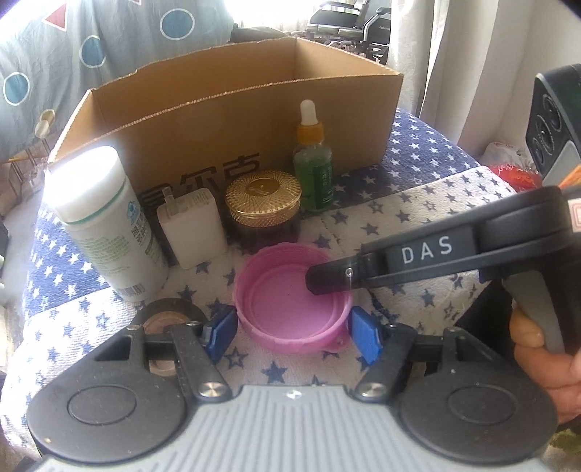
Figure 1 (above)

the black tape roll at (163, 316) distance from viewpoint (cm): 17.8
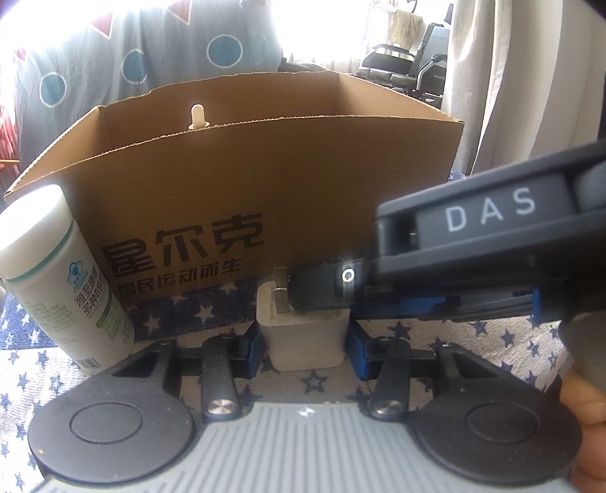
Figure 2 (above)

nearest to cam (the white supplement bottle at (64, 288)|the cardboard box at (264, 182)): white supplement bottle
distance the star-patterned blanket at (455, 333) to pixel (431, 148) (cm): 13.9
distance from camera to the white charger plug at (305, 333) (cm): 12.8
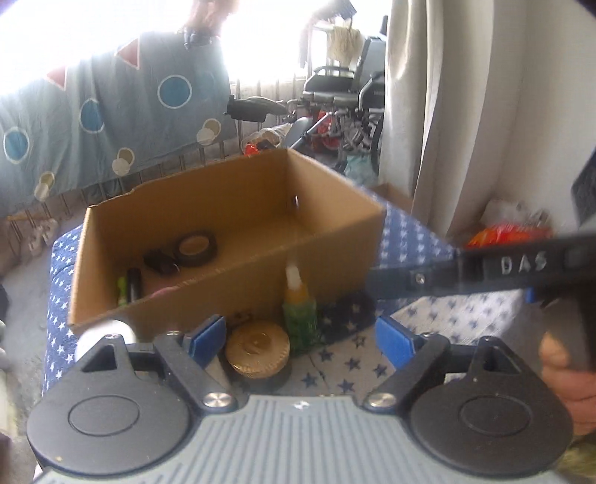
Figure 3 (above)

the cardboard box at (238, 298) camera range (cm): 24.4
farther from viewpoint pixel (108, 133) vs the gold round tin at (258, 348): pixel (108, 133)
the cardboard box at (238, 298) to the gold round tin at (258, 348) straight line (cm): 4.9
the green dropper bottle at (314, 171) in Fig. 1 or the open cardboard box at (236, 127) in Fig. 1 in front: open cardboard box
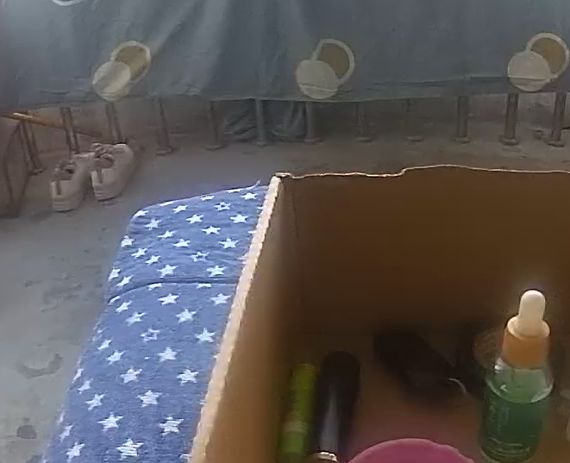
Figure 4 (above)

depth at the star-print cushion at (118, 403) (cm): 39.6
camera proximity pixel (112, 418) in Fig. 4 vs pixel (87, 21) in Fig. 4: pixel (112, 418) in Fig. 4
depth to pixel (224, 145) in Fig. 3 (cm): 188.6
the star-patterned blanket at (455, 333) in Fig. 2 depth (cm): 18.2
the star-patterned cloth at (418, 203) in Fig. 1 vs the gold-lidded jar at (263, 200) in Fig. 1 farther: star-patterned cloth
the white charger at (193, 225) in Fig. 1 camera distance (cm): 19.7
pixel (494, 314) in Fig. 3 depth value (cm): 30.3
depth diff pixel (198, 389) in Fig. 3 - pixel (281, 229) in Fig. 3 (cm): -39.2
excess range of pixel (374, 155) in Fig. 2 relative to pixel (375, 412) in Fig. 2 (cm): 11.5
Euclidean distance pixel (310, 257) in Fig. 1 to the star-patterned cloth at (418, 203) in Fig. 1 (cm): 16.8
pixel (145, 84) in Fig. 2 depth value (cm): 124.8
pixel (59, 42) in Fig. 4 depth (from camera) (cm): 183.4
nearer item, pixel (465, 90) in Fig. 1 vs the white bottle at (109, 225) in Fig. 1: white bottle at (109, 225) in Fig. 1
